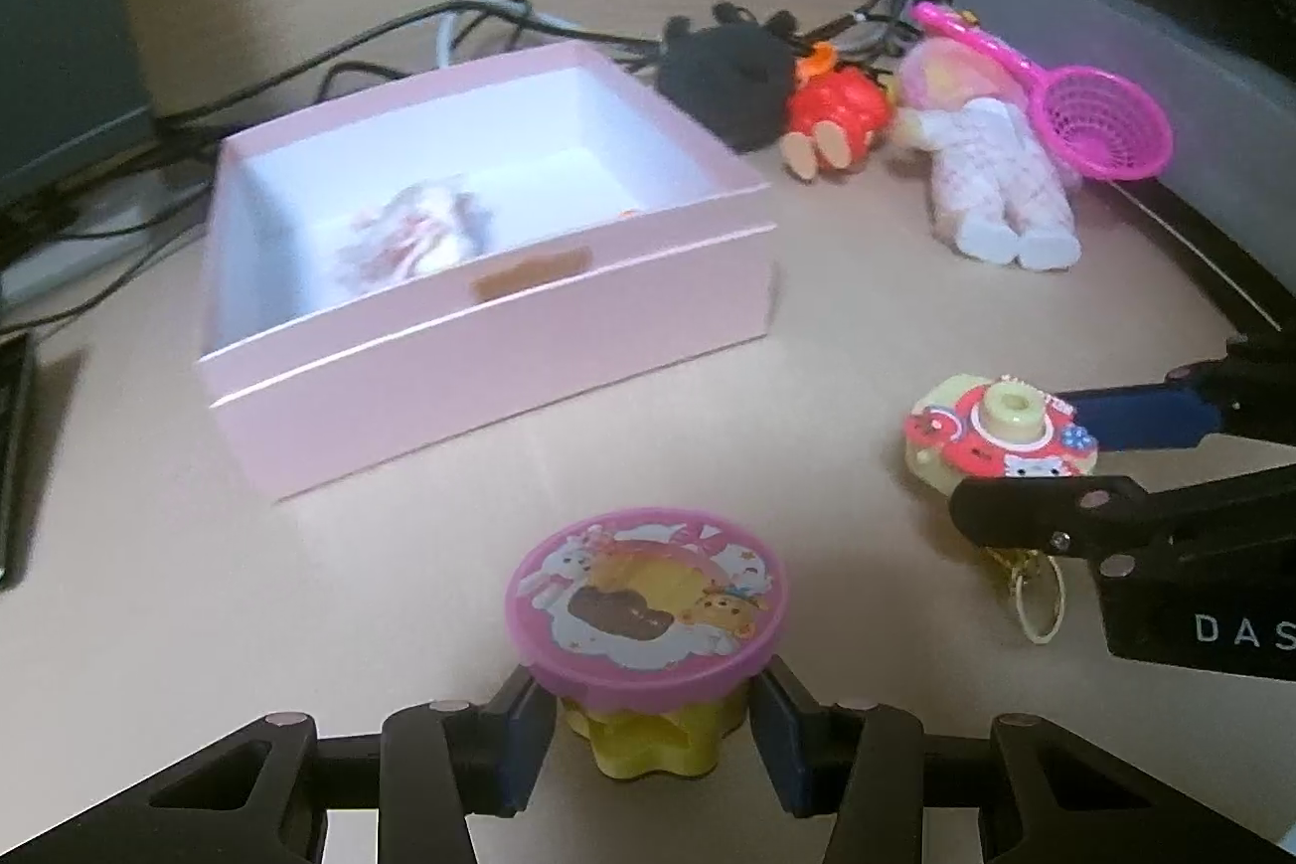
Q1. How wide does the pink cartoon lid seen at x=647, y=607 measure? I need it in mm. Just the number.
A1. 49

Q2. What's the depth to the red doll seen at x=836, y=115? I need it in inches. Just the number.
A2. 13.1

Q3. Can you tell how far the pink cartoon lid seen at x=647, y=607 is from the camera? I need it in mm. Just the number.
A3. 129

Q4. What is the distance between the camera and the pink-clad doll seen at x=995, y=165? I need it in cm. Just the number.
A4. 31.1

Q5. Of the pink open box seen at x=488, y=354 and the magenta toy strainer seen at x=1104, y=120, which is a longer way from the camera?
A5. magenta toy strainer

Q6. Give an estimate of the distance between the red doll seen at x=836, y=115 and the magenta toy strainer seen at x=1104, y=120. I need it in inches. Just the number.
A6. 6.3

